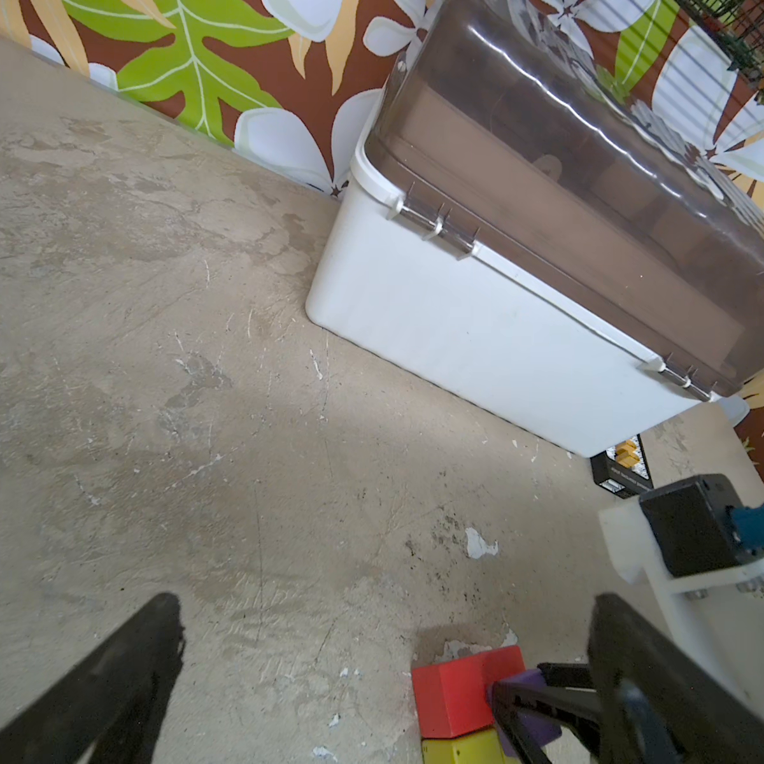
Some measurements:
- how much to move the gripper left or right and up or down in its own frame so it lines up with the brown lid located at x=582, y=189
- right 11.5 cm and up 6.7 cm
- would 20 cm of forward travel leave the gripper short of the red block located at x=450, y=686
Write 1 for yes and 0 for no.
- 0
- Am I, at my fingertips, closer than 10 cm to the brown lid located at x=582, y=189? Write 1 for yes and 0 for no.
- 0
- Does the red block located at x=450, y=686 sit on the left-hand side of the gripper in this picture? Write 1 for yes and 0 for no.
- 0
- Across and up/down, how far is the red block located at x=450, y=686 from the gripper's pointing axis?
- right 3.5 cm and down 14.8 cm
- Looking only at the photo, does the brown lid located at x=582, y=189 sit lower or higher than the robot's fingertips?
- higher
